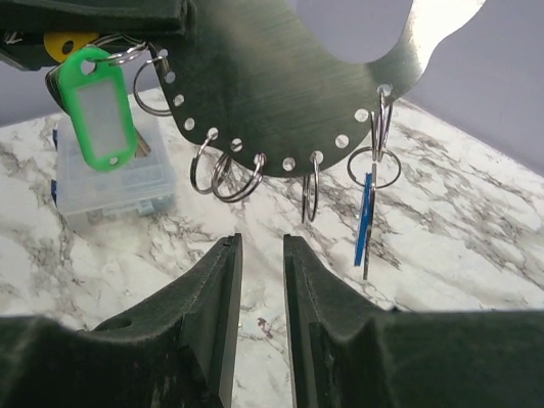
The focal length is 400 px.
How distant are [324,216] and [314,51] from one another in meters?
0.402

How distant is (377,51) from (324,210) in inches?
17.02

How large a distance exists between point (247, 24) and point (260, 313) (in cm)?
32.5

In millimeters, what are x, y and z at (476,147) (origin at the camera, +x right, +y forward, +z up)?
(339, 656, 94)

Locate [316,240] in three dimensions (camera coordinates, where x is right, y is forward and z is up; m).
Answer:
(0.054, 0.485, -0.044)

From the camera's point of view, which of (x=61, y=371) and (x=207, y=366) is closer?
(x=61, y=371)

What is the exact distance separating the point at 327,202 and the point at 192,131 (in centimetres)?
41.2

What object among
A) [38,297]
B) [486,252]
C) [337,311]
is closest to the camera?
[337,311]

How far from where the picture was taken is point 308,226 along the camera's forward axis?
50.1 cm

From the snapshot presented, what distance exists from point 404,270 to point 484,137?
14.10 inches

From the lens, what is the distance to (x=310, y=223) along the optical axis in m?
0.505

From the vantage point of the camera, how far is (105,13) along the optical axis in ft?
0.439

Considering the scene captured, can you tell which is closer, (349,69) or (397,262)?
(349,69)

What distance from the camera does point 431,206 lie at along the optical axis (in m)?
0.542

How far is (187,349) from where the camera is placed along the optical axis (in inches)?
2.91

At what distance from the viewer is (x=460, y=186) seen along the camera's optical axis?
1.889 ft

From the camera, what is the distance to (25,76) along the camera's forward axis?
663 mm

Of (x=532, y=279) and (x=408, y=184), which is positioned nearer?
(x=532, y=279)

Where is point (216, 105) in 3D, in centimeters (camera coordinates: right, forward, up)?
(-1.9, 13.4, 3.3)

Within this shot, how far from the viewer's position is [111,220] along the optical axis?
493 mm

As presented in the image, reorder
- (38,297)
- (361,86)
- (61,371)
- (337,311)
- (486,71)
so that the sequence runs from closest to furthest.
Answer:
1. (61,371)
2. (337,311)
3. (361,86)
4. (38,297)
5. (486,71)

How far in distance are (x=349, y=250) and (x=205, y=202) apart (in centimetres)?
19.3

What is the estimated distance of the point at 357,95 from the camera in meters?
0.119
